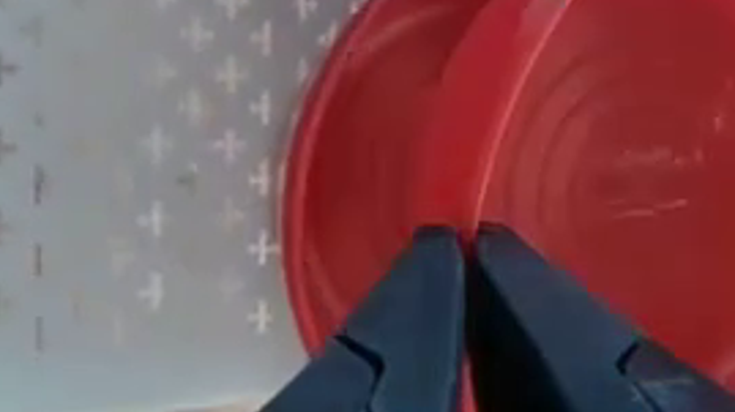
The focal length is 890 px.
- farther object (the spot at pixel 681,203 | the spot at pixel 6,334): the spot at pixel 6,334
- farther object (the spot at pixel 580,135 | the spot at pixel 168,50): the spot at pixel 168,50
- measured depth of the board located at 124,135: 19.1 cm
